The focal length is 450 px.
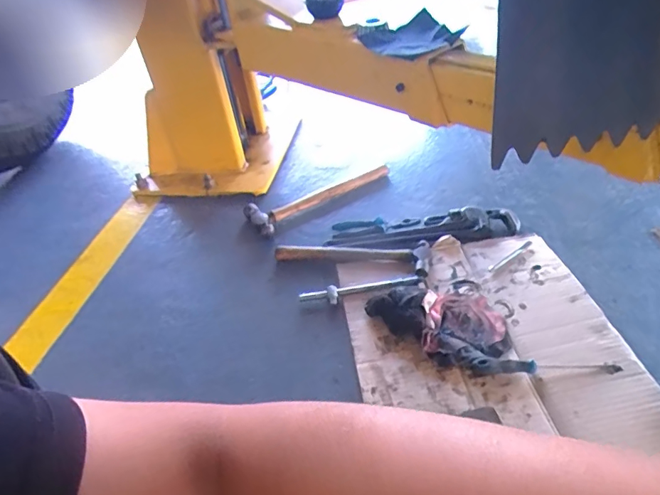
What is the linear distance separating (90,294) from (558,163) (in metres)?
1.209

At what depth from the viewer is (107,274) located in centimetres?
104.9

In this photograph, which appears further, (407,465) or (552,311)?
(552,311)

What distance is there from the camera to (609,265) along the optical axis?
0.902 meters

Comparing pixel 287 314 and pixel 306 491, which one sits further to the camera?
pixel 287 314

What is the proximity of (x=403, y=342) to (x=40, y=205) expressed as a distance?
1.140 metres

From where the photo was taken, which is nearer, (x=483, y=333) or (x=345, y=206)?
(x=483, y=333)

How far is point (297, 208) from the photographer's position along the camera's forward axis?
113.5 centimetres

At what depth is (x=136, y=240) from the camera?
3.709 ft

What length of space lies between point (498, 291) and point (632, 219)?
38.8 centimetres

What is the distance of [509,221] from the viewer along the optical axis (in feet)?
3.290

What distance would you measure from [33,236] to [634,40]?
1.340 meters

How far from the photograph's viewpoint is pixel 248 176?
1.292 metres

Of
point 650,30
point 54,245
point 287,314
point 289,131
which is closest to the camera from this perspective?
point 650,30

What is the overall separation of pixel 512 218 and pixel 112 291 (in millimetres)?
903

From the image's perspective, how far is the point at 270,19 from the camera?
874 millimetres

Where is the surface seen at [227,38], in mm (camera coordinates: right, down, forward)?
(-230, -471, 1027)

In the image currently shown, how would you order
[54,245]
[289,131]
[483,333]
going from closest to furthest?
1. [483,333]
2. [54,245]
3. [289,131]

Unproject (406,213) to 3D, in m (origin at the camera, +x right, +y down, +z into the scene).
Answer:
(0.184, -0.081, 1.088)

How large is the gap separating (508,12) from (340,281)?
0.608 metres

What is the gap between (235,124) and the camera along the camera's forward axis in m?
1.425

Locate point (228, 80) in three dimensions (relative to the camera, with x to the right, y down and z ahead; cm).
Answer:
(-29.1, -47.8, 130.4)

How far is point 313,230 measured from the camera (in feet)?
3.531
